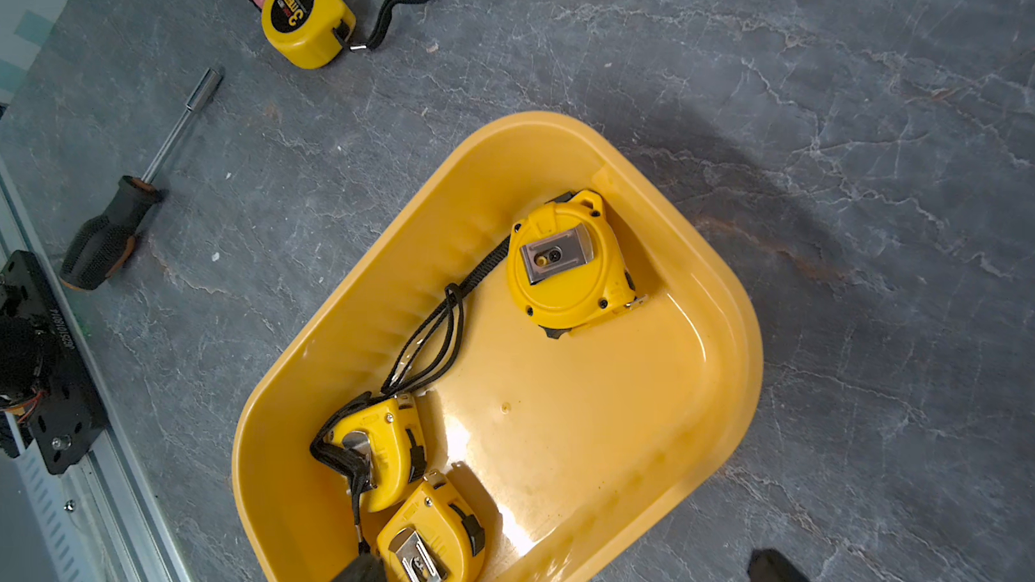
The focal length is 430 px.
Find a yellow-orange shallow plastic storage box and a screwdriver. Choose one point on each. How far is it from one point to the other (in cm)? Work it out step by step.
Yellow-orange shallow plastic storage box: at (578, 430), depth ≈ 23.0 cm
Screwdriver: at (105, 240), depth ≈ 33.3 cm
Offset across the image ≈ 38.3 cm
Depth offset = 33.3 - 23.0 = 10.3 cm
Straight-line distance = sqrt(offset across the image^2 + depth offset^2) = sqrt(38.3^2 + 10.3^2) = 39.7 cm
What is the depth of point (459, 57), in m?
0.273
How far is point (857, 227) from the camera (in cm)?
20.0
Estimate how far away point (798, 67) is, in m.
0.212
